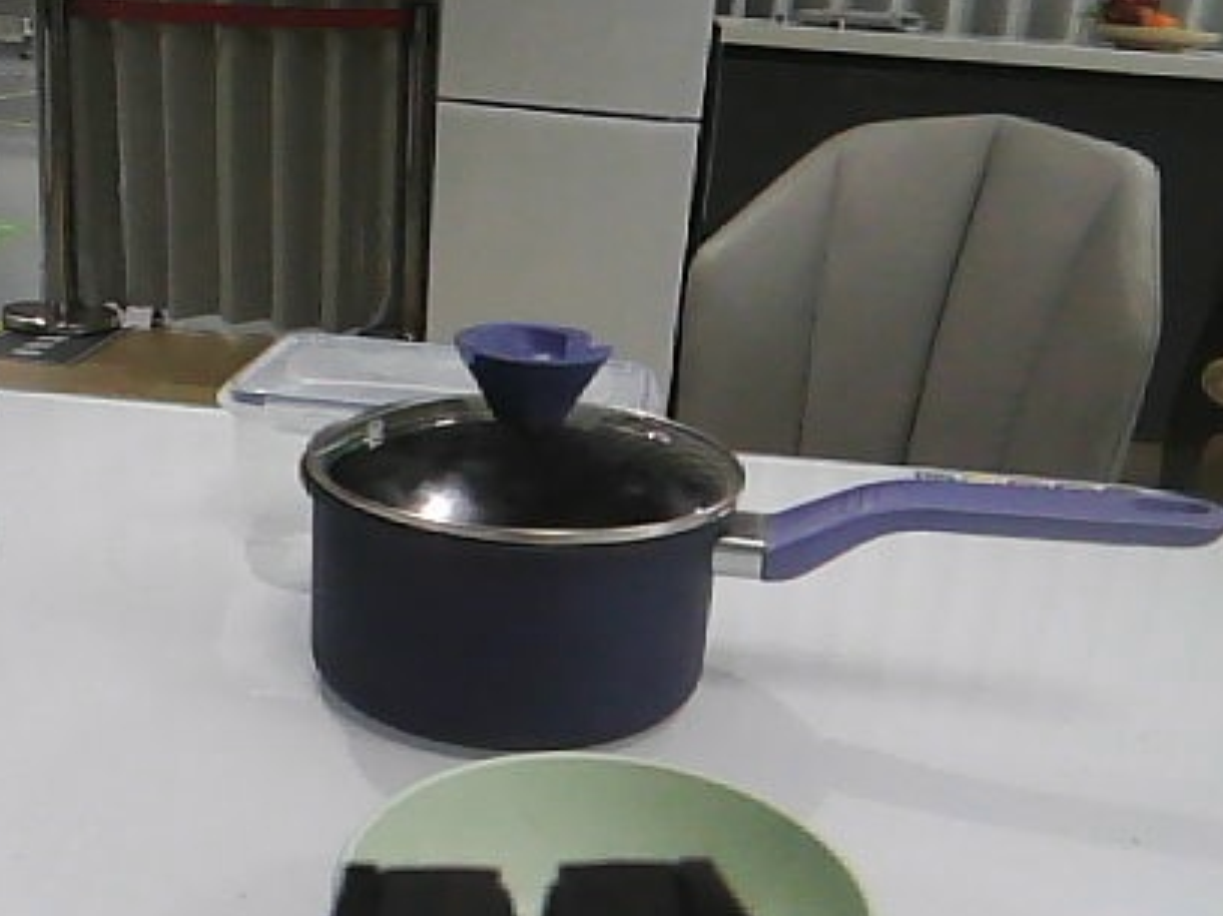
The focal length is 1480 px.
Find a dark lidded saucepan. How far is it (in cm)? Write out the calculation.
Location: (512, 596)
Edges: (312, 549), (1173, 494)
Apparent span = √((1173 - 312)² + (549 - 494)²) = 863 px
Physical span ≈ 31.7 cm
Distance from the camera = focal length × physical span / apparent span = 1480 × 31.7 / 863 = 54.4 cm
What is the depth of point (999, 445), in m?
1.561
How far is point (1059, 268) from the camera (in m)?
1.512
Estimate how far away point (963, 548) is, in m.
0.787
